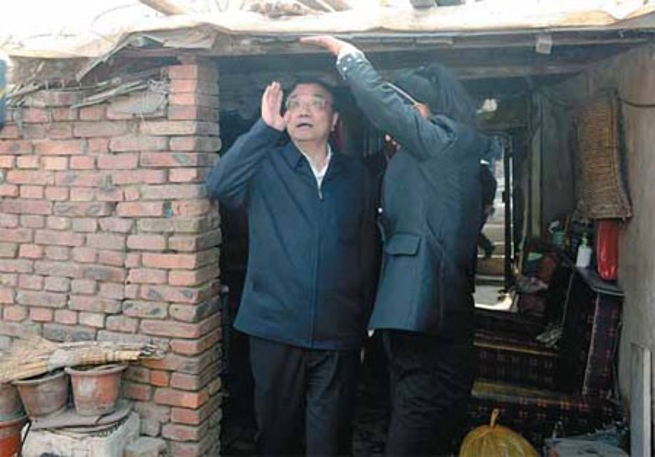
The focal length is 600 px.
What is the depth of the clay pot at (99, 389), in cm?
331.1
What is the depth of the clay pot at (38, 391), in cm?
332.8
